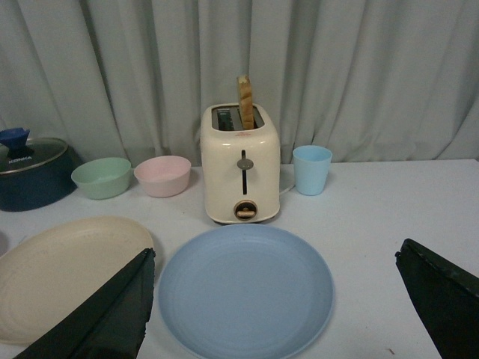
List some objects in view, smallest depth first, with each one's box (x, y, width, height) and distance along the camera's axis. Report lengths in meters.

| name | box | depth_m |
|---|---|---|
| blue plate | [159, 224, 175, 135] | 0.394 |
| beige plate | [0, 216, 153, 128] | 0.423 |
| cream toaster | [200, 103, 81, 121] | 0.442 |
| bread slice | [237, 75, 17, 55] | 0.488 |
| light blue cup | [293, 145, 39, 51] | 0.563 |
| dark blue pot | [0, 139, 81, 73] | 0.566 |
| gray curtain | [0, 0, 479, 165] | 0.585 |
| green bowl | [71, 158, 61, 42] | 0.666 |
| pink bowl | [134, 156, 57, 41] | 0.670 |

